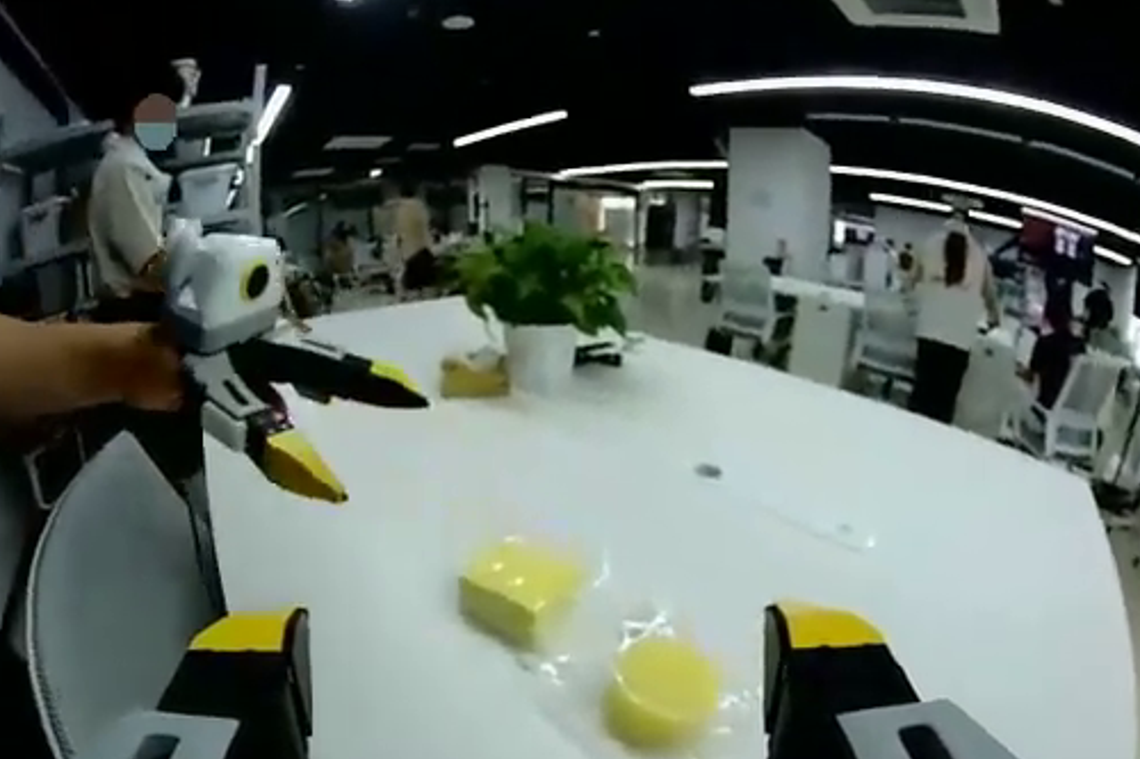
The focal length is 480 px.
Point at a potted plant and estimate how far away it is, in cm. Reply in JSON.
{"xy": [548, 283], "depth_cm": 85.8}
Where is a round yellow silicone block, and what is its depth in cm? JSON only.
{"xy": [660, 705], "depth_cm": 26.0}
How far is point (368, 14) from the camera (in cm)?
246.7
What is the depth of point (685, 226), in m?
5.49
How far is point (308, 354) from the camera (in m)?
0.30
